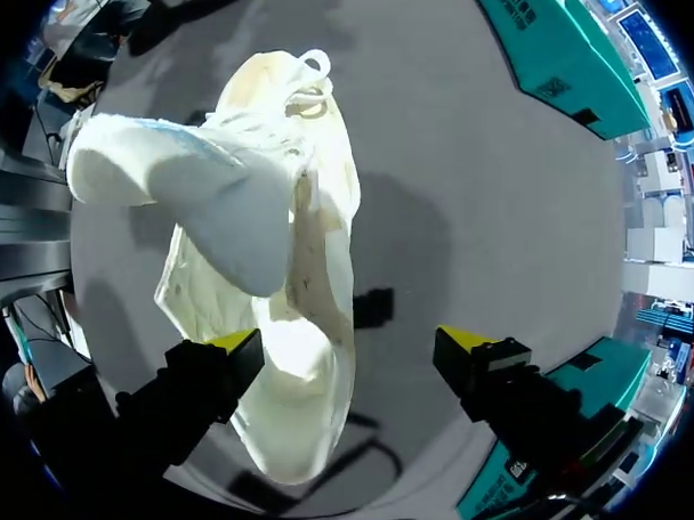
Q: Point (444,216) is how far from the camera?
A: ~7.9 in
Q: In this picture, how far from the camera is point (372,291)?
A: ~7.9 in
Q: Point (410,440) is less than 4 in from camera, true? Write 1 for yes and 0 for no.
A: 0
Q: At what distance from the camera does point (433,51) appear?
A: ~7.3 in
